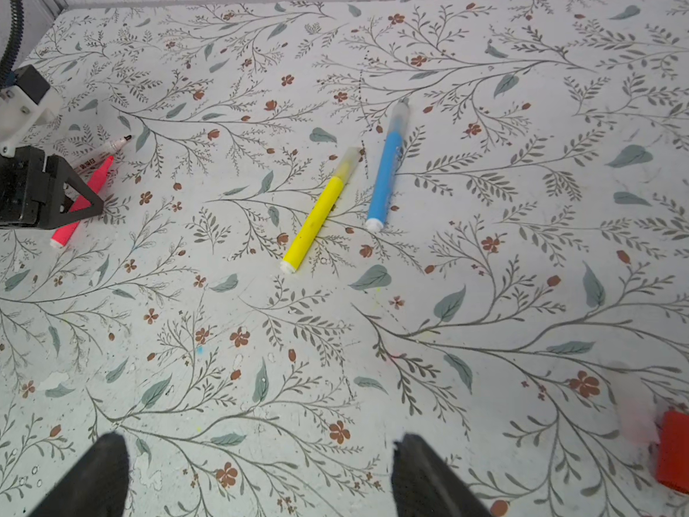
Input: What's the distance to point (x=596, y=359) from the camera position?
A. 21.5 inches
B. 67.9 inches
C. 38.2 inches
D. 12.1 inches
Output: D. 12.1 inches
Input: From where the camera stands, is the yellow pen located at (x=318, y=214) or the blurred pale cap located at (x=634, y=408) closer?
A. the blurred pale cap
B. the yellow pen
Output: A. the blurred pale cap
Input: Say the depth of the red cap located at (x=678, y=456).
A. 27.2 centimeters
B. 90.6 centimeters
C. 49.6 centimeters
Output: A. 27.2 centimeters
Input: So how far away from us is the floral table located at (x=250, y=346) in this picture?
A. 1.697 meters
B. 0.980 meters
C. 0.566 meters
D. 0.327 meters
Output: D. 0.327 meters
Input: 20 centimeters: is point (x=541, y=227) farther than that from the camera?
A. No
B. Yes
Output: B. Yes
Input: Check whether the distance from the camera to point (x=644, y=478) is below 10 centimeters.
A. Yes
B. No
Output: B. No
